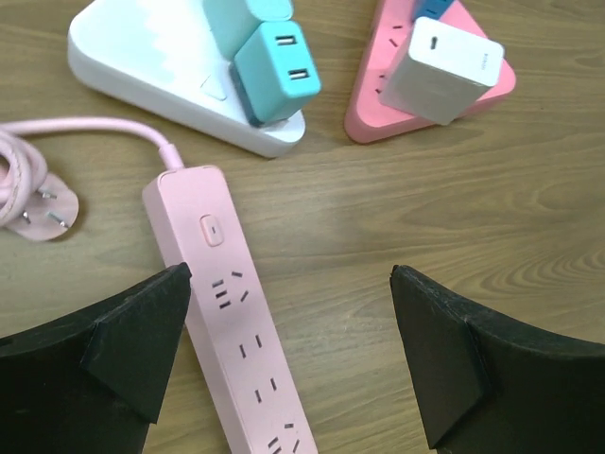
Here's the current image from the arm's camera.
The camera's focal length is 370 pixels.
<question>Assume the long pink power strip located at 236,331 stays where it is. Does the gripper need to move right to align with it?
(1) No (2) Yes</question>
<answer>(1)</answer>
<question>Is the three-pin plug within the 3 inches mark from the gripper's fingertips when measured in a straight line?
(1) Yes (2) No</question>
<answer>(2)</answer>
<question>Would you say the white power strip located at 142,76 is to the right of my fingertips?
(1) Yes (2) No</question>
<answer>(2)</answer>
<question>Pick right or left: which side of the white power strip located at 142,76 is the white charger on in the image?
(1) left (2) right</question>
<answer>(2)</answer>
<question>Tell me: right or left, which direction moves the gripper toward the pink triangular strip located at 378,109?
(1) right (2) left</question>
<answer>(1)</answer>
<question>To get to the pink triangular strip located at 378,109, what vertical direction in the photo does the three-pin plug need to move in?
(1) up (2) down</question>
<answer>(1)</answer>
